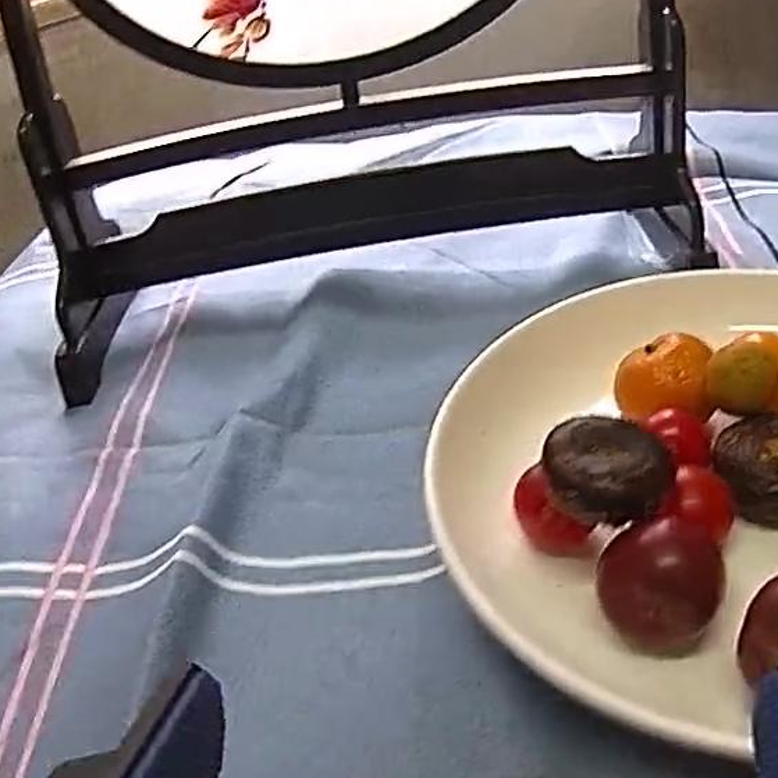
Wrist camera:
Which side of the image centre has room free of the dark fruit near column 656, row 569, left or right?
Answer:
left
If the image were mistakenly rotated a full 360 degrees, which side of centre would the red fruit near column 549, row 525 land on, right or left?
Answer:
right
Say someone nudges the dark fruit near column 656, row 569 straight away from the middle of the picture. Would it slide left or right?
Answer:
right
